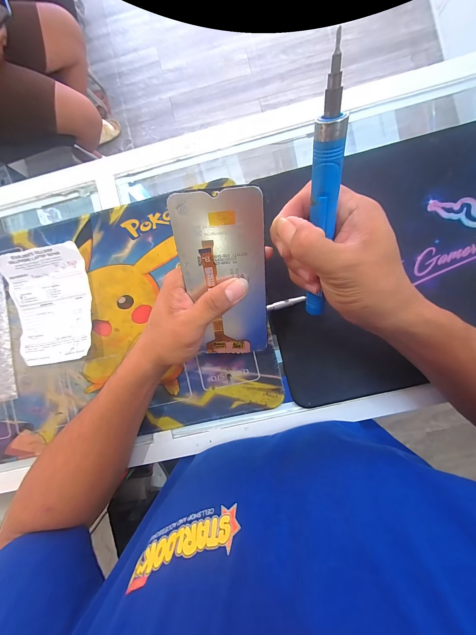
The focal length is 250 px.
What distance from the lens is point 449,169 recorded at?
1.000 ft

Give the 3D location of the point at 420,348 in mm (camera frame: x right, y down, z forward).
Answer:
(157, 27, 214)

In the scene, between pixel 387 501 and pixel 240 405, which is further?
pixel 240 405

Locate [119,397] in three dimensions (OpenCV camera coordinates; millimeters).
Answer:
(-120, 81, 251)

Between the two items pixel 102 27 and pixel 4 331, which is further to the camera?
pixel 102 27

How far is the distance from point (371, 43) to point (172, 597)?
2306 millimetres

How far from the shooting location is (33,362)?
32.3cm

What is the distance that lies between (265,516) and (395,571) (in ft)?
0.263

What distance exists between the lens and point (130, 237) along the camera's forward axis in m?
0.326

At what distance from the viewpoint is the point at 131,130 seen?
1.485 meters

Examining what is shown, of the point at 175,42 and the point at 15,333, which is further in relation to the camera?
the point at 175,42

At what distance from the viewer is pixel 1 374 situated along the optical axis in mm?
326

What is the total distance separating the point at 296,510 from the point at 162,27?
7.540 ft

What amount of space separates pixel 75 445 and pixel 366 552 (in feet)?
0.882

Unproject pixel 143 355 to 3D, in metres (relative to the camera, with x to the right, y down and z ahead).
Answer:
(-0.092, 0.037, 0.242)

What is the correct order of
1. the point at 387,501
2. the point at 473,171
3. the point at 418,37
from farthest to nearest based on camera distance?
the point at 418,37
the point at 473,171
the point at 387,501

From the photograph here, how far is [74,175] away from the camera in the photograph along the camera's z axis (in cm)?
34.5

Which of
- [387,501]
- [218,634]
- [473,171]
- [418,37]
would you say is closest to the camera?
[218,634]

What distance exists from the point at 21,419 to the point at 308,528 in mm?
377

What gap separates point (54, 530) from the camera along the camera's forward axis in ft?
0.820

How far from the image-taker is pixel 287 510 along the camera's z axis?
0.180 m

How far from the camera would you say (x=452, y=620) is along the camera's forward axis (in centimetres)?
12.1

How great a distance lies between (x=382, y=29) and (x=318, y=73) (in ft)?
1.585
